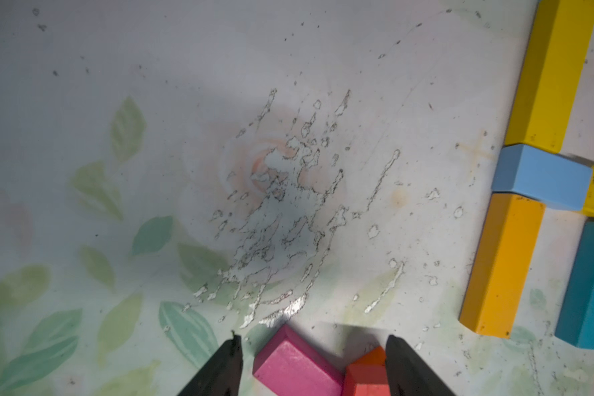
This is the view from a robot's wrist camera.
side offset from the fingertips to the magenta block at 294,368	1 cm to the left
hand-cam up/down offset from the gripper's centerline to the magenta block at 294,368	5 cm down
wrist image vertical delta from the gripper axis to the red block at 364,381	5 cm down
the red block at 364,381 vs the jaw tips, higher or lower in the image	lower
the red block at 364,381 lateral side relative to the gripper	right
